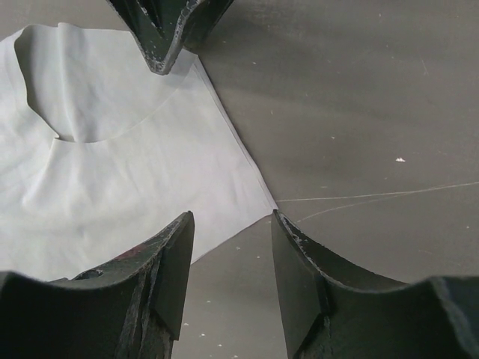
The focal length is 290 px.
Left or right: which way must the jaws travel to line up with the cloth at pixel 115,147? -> Left for the cloth at pixel 115,147.
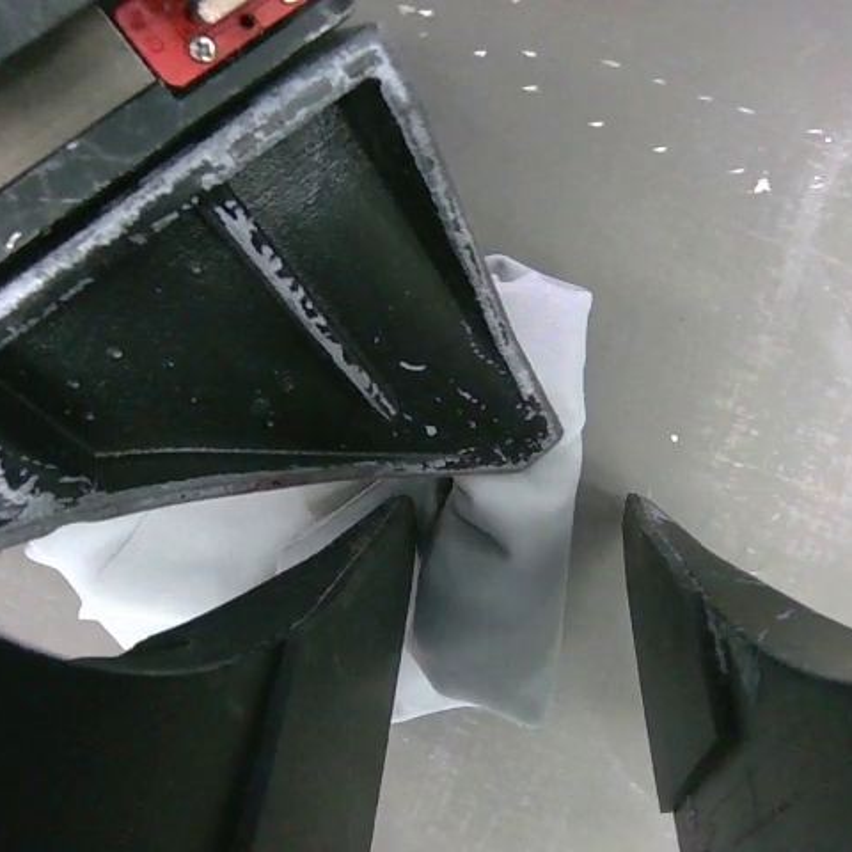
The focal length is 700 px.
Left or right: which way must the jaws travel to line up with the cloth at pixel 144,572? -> Left for the cloth at pixel 144,572.
